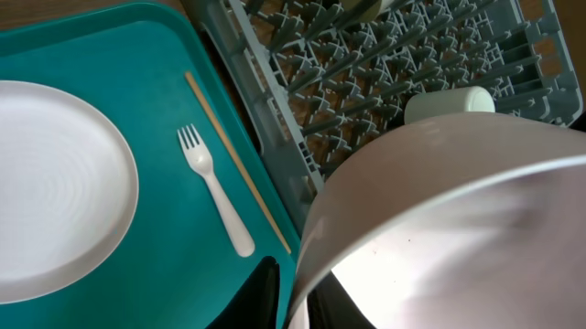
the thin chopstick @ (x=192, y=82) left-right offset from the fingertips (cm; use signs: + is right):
-11.1
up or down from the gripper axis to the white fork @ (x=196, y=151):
down
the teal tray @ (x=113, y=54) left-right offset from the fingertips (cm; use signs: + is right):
-18.4
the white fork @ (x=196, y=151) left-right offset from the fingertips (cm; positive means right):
-10.5
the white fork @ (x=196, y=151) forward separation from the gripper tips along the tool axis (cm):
22.4
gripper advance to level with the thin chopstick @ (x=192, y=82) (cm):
26.1
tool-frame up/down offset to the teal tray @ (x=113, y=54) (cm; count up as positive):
4.2
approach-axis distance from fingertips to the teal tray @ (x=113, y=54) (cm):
24.8
